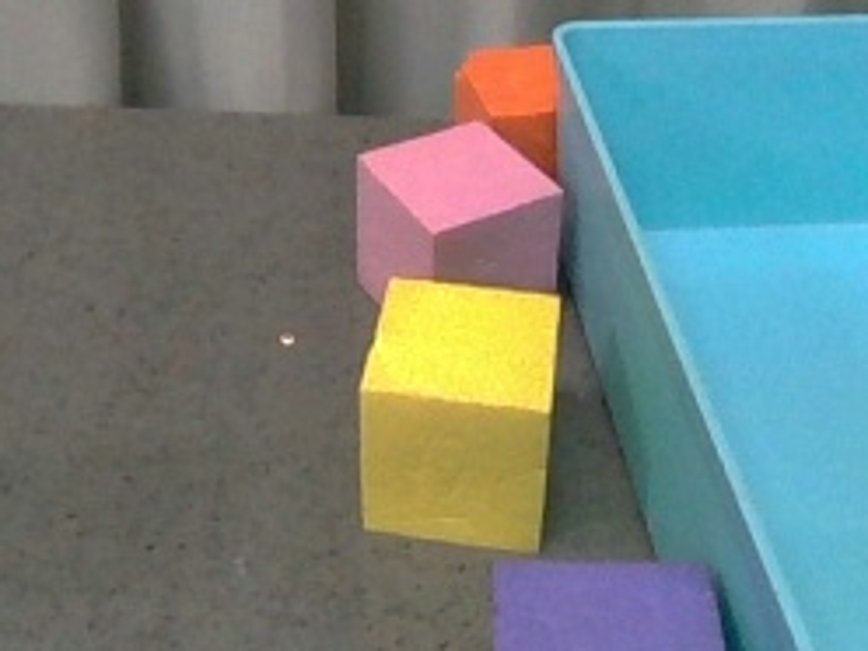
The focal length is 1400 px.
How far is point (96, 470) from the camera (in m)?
0.49
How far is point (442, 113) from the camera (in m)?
0.74
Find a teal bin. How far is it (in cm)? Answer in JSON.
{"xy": [866, 243], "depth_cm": 60.7}
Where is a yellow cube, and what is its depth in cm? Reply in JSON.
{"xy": [460, 372], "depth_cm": 44.0}
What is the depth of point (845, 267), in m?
0.59
